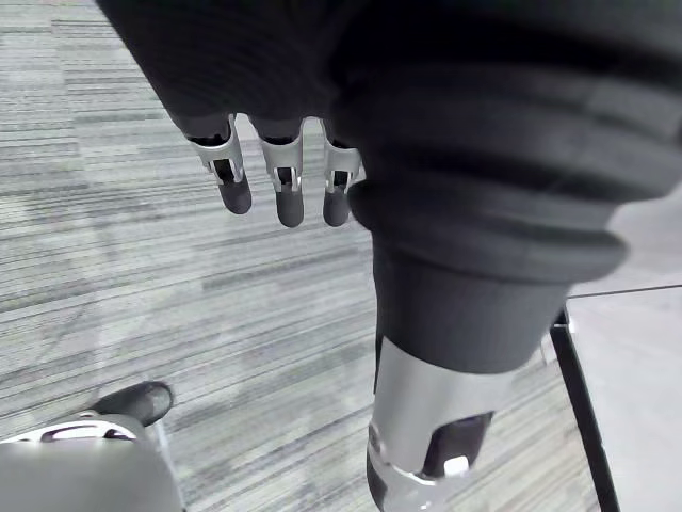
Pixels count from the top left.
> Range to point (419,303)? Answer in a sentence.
From the viewpoint of this photo, point (419,303) is 6.2 centimeters away.
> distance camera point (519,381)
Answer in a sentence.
From where the picture was taken, point (519,381) is about 92.3 centimeters away.
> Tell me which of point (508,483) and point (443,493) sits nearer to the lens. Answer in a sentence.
The nearer to the camera, of point (508,483) and point (443,493), is point (443,493).
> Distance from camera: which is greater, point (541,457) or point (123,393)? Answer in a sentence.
Of point (541,457) and point (123,393), the one farther from the camera is point (541,457).
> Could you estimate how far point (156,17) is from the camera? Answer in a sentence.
Point (156,17) appears at a camera distance of 6.1 centimeters.
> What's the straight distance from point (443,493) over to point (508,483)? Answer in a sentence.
Measured in 3D, the distance from point (443,493) to point (508,483) is 98.3 centimeters.
